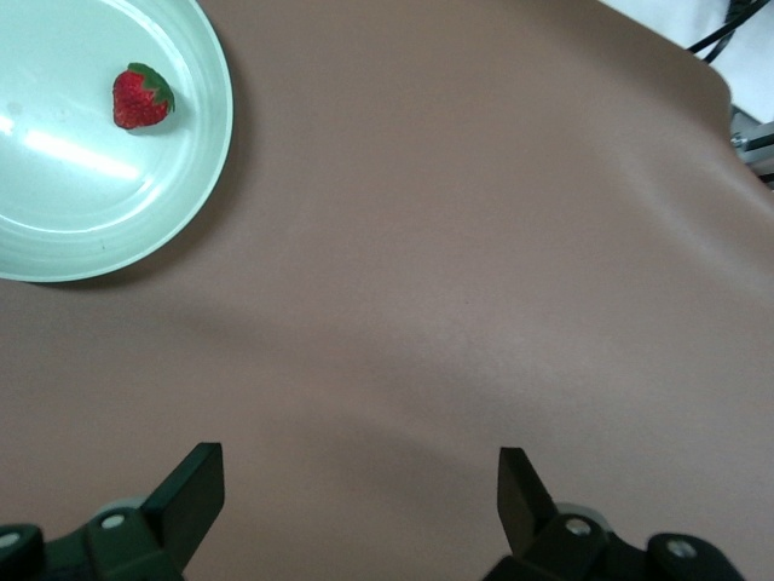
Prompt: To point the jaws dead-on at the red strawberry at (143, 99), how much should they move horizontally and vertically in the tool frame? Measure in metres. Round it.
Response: left by 0.13 metres and up by 0.16 metres

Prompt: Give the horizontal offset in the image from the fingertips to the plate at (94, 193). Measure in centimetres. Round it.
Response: left by 17 centimetres

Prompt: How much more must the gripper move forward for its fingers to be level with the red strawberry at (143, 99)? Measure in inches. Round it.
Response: 4 inches

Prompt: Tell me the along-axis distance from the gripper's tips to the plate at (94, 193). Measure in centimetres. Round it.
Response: 12 centimetres

